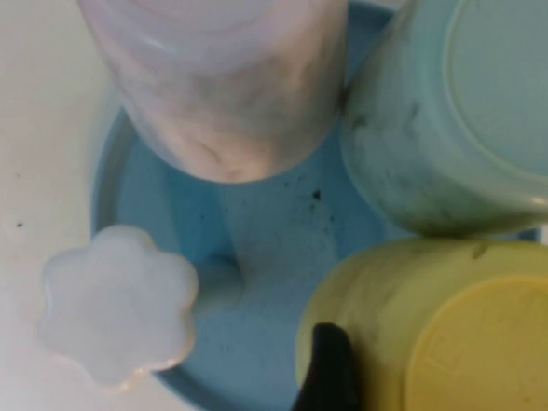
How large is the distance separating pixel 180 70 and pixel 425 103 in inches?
2.26

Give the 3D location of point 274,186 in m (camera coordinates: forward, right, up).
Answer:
(0.268, 0.000, 0.009)

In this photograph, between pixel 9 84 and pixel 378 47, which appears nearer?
pixel 378 47

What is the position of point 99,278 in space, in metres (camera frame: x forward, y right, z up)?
(0.119, -0.037, -0.015)

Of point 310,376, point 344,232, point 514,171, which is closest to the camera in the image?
point 310,376

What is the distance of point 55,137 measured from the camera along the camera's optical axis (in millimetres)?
277

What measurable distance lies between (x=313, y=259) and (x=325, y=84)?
4.51 inches

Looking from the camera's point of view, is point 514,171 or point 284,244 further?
point 284,244

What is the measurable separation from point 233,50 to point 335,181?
143mm

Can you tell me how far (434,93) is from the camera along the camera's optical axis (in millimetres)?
129

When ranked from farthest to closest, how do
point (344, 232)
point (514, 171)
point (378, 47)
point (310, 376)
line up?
1. point (344, 232)
2. point (378, 47)
3. point (514, 171)
4. point (310, 376)

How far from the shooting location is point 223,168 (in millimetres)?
180

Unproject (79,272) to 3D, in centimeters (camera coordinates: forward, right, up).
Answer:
(11.9, -4.1, -1.4)

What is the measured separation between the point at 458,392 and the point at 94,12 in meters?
0.113

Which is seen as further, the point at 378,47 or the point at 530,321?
the point at 378,47

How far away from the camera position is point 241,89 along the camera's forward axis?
14.0 cm

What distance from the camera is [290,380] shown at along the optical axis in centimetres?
25.8

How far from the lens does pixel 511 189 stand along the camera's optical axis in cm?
12.6

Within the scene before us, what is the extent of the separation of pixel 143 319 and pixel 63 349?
0.055 feet

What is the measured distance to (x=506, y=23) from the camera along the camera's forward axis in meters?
0.126

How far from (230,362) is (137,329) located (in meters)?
0.151

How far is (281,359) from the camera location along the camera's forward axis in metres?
0.259

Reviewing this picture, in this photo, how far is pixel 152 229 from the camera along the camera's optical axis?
0.269 metres
